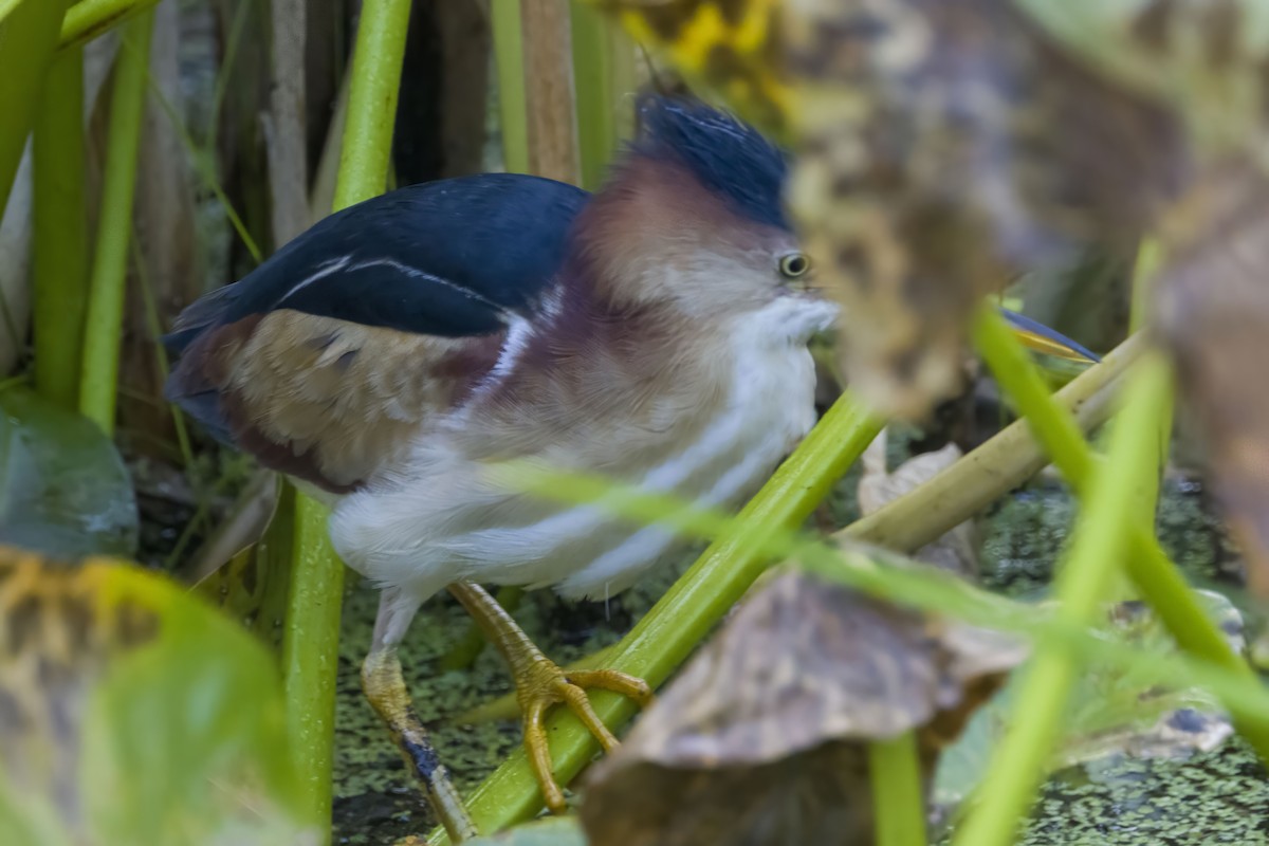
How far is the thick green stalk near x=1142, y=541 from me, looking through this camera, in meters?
0.460 meters

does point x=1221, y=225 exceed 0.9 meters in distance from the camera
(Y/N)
N

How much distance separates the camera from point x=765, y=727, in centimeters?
45.6 centimeters

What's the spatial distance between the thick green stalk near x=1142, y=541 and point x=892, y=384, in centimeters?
6.7 centimeters

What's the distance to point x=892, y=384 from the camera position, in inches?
17.1 inches

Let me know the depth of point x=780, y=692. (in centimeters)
45.8 centimeters

